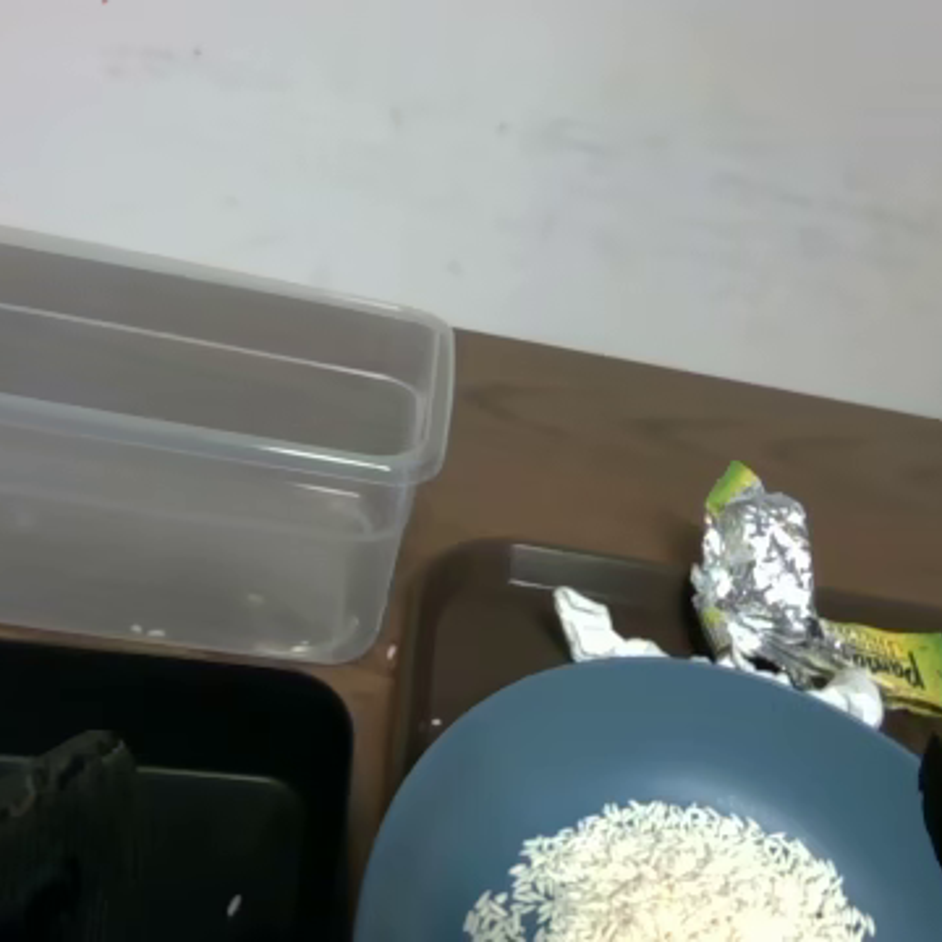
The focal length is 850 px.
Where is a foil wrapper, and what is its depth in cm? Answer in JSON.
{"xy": [757, 576], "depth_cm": 36.4}
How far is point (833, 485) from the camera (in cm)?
54.5
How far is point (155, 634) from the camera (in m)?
0.31
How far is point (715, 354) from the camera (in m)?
0.64
